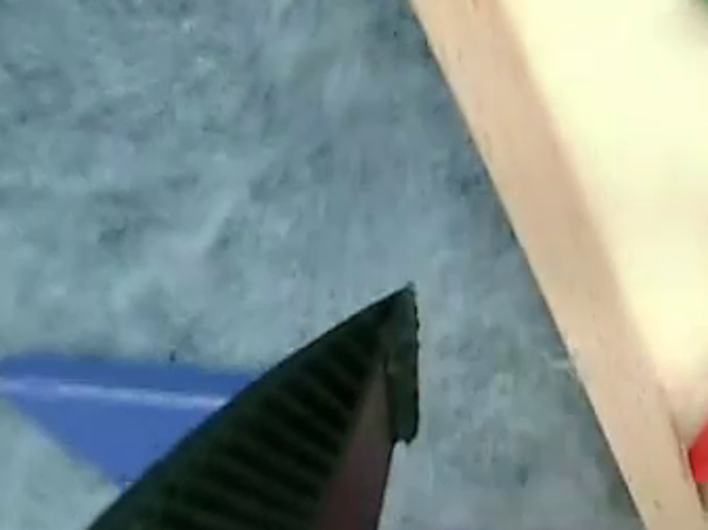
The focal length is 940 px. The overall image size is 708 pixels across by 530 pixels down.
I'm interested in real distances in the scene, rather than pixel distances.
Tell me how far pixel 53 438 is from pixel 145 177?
4.5 cm

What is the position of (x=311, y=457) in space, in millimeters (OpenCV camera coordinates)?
(-4, 20, 101)

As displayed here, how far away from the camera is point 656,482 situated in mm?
146

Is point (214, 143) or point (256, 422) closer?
point (256, 422)

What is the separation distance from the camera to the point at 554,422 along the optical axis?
15.1cm

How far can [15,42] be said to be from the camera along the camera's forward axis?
12.9 cm

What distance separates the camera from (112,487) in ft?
0.560

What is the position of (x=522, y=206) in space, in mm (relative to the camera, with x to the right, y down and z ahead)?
(22, -8, 122)

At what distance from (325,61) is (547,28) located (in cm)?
3.0

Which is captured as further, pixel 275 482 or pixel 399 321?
pixel 399 321

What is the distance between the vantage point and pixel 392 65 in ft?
0.405

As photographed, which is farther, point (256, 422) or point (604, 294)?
point (604, 294)

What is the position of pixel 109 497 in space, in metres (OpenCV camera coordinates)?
(-0.041, 0.039, 0.172)

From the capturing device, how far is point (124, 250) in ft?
0.473

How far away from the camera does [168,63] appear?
12.7 cm

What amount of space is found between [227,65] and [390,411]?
50 millimetres

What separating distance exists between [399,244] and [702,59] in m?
0.050

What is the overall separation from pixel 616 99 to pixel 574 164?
0.011 m

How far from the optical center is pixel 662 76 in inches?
4.58

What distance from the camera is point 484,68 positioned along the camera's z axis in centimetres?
11.3

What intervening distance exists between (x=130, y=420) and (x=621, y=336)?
74mm
